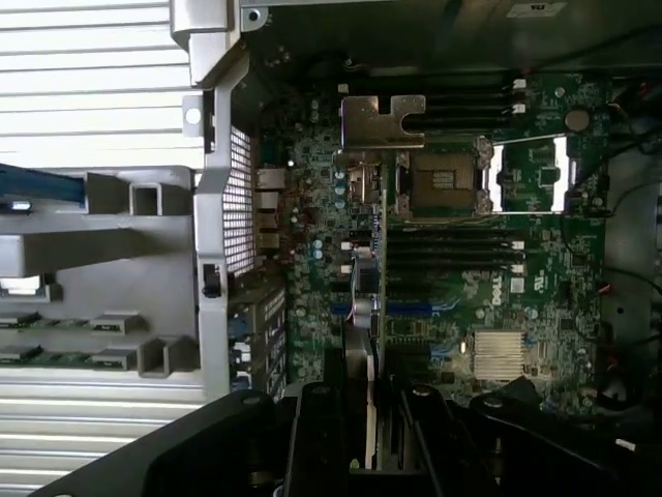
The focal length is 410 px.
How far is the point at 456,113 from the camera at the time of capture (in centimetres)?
35.3

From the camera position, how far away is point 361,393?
0.441 ft

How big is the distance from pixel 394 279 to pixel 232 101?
209 millimetres

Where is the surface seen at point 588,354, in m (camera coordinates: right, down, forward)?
(0.232, 0.091, 0.362)

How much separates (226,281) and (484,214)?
236 millimetres

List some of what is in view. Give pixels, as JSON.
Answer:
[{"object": "gpu", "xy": [364, 311]}]

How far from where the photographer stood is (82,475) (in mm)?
72

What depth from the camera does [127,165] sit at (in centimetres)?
40.6

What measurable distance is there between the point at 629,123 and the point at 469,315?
0.21m

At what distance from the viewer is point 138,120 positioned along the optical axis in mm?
402

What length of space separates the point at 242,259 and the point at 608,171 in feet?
1.07

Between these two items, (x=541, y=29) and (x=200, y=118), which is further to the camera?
(x=541, y=29)

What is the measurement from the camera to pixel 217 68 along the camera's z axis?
227mm

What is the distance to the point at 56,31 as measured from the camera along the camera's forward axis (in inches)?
15.70

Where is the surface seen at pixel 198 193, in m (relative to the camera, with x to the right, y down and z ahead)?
(-0.074, -0.034, 0.227)

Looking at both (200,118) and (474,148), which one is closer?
(200,118)

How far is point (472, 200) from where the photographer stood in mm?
358

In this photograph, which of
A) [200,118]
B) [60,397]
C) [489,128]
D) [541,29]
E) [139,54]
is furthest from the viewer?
[60,397]
